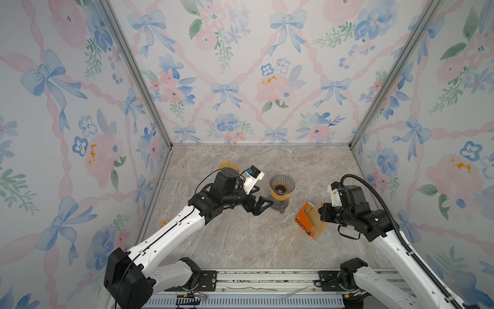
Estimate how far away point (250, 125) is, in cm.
118.5
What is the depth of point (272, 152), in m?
1.212
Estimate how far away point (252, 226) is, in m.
0.908
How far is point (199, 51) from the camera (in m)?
0.864
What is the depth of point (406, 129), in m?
0.864
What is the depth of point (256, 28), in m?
0.803
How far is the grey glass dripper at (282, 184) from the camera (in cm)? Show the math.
Actual size ≈ 10.7 cm
Edge pixels: (282, 172), (282, 195)
Size in pixels = 195 − 172 = 23 px
Focal length ≈ 190 px
Distance = focal length × actual size ÷ size in pixels = 190 × 10.7 ÷ 23 = 88.4 cm
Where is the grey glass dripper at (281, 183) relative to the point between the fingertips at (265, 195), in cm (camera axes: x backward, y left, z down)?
-17.9, -8.7, -2.7
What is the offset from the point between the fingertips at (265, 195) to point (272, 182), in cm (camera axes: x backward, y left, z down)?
-14.5, -4.4, -3.6
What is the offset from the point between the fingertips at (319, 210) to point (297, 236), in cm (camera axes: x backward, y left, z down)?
-9.2, 6.9, 14.1
